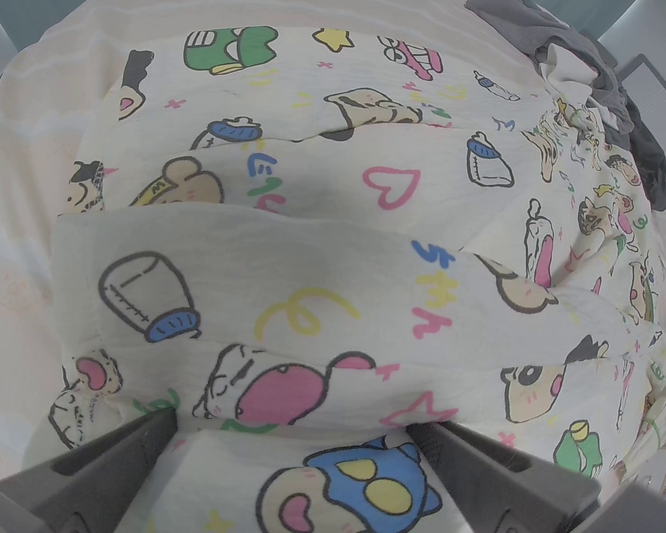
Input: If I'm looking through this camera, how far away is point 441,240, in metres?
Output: 0.090 m or so.
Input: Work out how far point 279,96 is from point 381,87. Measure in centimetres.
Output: The distance is about 5.7 cm.
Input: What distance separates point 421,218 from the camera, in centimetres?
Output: 9.1 cm, roughly.
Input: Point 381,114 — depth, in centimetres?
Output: Around 10.8 cm.
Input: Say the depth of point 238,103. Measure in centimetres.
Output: Its depth is about 9.2 cm.
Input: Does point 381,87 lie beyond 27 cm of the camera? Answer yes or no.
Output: no
